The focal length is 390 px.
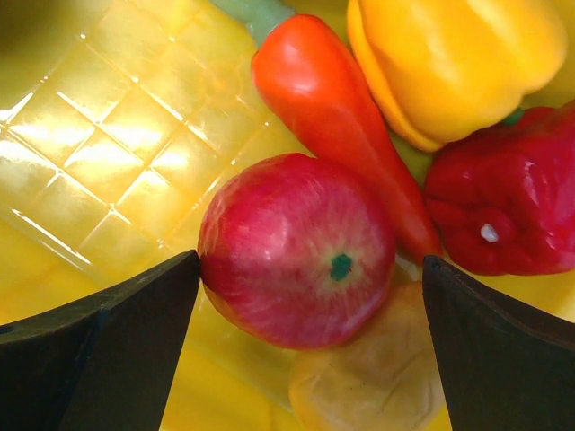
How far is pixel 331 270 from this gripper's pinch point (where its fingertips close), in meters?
0.02

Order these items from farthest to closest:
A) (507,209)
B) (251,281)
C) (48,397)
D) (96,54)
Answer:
1. (96,54)
2. (507,209)
3. (251,281)
4. (48,397)

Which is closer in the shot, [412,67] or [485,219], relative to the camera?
[412,67]

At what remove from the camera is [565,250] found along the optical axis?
14.7 centimetres

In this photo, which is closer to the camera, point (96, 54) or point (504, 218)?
point (504, 218)

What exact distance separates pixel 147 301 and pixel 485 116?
0.13 metres

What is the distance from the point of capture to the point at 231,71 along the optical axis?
0.19m

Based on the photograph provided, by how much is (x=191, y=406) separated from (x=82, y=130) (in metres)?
0.13

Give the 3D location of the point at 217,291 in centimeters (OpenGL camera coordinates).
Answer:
(-2.4, -2.6, -13.7)

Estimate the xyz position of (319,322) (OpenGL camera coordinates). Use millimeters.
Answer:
(11, -37, -135)

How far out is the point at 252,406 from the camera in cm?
19.2

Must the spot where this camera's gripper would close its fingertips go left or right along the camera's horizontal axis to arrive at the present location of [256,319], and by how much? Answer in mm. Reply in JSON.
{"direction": "left", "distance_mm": 18}

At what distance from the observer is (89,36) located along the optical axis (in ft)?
0.58

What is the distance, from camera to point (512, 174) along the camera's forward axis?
14.4 cm

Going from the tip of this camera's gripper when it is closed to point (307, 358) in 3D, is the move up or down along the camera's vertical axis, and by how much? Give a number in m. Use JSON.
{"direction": "down", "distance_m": 0.041}

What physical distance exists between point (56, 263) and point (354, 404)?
0.14 meters

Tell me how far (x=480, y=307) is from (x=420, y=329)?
65 mm

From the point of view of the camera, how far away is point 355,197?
0.14 metres

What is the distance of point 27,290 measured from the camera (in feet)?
0.51

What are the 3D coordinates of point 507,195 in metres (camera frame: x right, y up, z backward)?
(0.089, 0.008, -0.149)

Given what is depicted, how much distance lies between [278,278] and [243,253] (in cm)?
1.4

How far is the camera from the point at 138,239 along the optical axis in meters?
0.19

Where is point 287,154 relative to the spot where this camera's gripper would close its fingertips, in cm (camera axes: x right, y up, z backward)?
(-0.8, 4.1, -0.3)

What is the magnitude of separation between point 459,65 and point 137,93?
139 millimetres

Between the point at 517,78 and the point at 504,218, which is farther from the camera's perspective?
the point at 504,218

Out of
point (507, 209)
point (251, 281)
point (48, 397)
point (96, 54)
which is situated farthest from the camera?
point (96, 54)

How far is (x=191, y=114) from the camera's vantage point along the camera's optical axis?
0.19 meters
